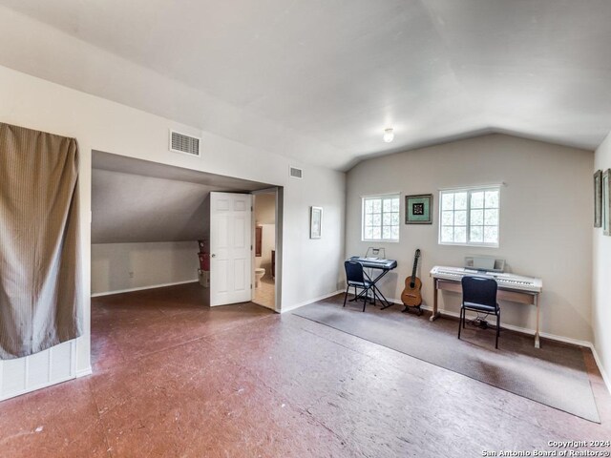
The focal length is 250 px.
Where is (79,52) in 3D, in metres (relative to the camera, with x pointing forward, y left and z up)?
(1.93, 1.73, 1.36)

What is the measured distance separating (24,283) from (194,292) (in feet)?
11.5

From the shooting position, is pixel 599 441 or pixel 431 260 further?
pixel 431 260

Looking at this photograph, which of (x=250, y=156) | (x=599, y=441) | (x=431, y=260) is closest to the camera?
(x=599, y=441)

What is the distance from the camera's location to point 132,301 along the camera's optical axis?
4652 mm

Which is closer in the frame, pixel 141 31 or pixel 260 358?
pixel 141 31

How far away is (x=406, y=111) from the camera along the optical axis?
9.53 feet

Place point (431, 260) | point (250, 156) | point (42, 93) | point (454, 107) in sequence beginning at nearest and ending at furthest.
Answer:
1. point (42, 93)
2. point (454, 107)
3. point (250, 156)
4. point (431, 260)

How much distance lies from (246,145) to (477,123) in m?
3.09

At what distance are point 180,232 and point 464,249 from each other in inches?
216

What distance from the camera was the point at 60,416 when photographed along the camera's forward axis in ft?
6.06

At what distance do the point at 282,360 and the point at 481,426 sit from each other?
5.70 ft

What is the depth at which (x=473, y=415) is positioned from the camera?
6.24 ft

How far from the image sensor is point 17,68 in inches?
76.4

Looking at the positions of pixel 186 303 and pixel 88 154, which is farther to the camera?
pixel 186 303

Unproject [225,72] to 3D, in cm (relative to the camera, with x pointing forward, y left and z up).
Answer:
(219, 69, 136)

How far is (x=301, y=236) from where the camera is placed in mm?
4469

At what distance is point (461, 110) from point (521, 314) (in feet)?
9.34

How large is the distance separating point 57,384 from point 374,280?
14.4 ft

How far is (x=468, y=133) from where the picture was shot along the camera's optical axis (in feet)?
12.0

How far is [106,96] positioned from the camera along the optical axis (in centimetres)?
234

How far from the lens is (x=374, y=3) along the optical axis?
4.87 ft

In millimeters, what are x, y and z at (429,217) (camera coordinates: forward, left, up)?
(4297, -2108, 203)
